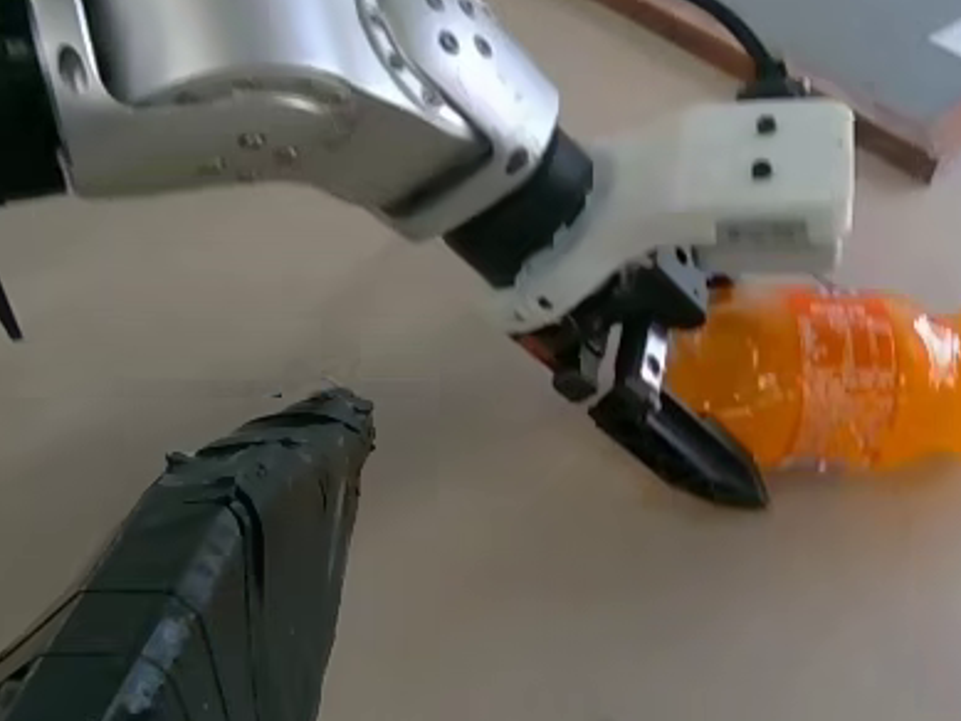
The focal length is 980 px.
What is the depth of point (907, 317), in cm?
33.7
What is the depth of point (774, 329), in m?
0.33
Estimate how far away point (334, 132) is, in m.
0.23
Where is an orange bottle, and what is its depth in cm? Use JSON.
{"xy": [853, 381], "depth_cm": 32.7}
